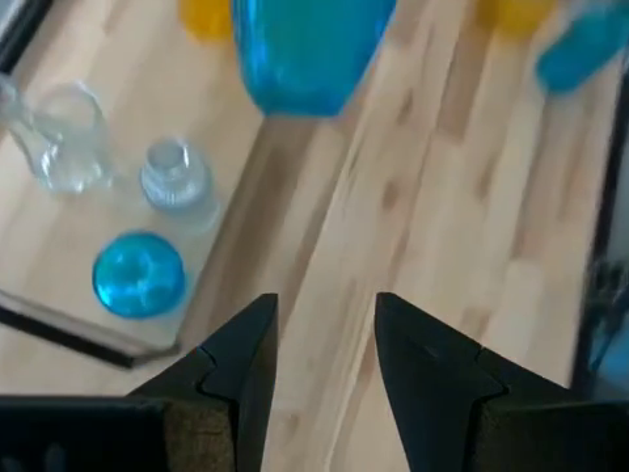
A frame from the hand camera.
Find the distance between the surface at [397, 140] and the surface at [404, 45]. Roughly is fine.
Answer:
14 cm.
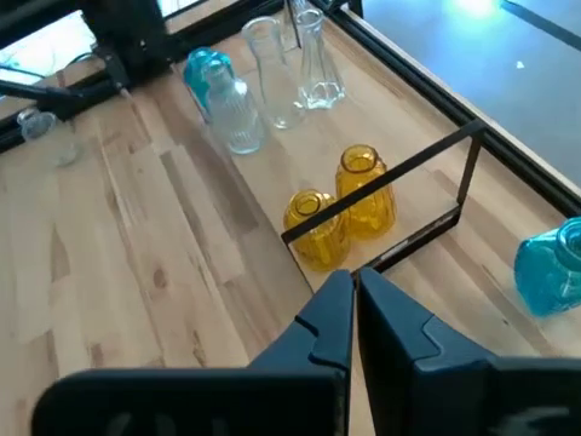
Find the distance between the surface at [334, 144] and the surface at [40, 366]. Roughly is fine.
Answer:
48 cm.
